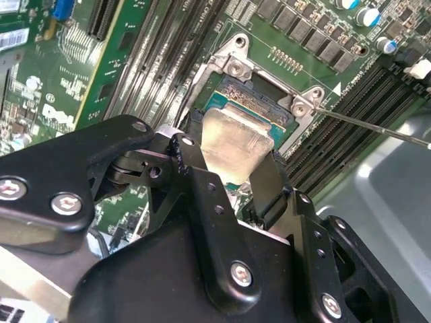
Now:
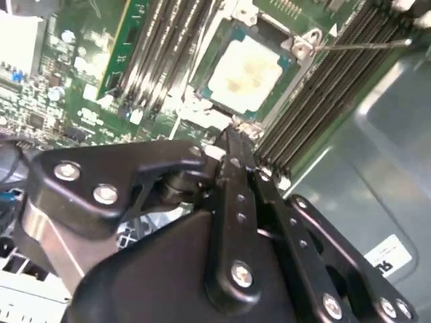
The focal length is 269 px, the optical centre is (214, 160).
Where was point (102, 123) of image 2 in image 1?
hidden
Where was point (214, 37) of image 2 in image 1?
[203, 90]
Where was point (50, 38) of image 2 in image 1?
[13, 82]
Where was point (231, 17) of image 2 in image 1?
[223, 72]
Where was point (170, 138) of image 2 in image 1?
hidden
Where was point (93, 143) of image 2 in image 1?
hidden
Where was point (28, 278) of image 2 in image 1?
out of view
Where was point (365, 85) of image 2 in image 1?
[368, 146]
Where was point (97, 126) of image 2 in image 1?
hidden
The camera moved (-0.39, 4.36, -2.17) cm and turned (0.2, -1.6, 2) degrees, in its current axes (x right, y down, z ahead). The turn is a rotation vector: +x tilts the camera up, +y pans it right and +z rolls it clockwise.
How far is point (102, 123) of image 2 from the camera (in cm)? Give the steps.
Same point in image 1: hidden, so can't triangulate
Estimated depth ≈ 22.0 cm
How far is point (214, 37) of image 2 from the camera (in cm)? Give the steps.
Same point in image 1: (203, 90)
Lens distortion: small
With the camera's turn undone = (203, 90) rotated by (-0.2, 1.6, -2) degrees = (208, 91)
Shift in y = 91 − 37 = 54 px
Pixels from centre = 91 − 160 = -69 px
Depth = (focal length × move down − pixels from centre × move ahead) / shift = (269 × 4.36 − (-69) × (-2.17)) / 54 = (1172.84 − 149.73) / 54 = 1023.11 / 54 = 18.9 cm
